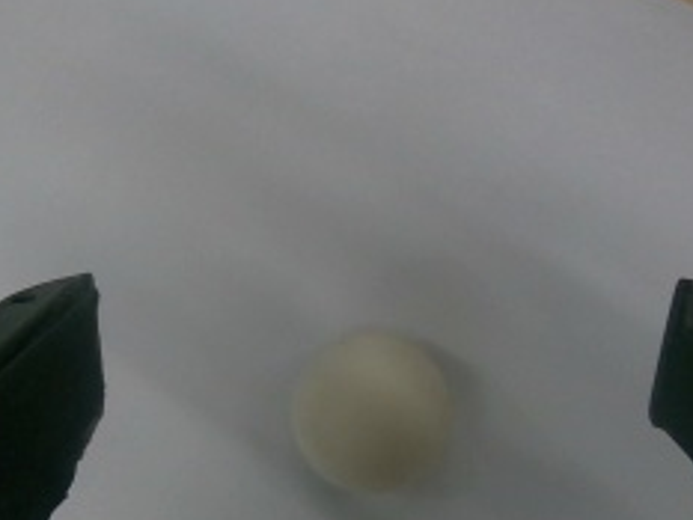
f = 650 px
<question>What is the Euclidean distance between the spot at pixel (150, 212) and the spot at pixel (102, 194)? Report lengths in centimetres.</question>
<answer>That's roughly 1.7 cm.</answer>
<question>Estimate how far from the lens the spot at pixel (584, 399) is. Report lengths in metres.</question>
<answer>Somewhere near 0.189 m.</answer>
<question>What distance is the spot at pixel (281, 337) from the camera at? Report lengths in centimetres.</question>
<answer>19.1 cm, roughly.</answer>
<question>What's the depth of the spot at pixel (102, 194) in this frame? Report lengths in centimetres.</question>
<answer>That's 20.4 cm.</answer>
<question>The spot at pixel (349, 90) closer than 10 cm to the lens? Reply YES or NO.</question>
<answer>NO.</answer>
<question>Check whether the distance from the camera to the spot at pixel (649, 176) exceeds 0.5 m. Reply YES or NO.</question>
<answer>NO.</answer>
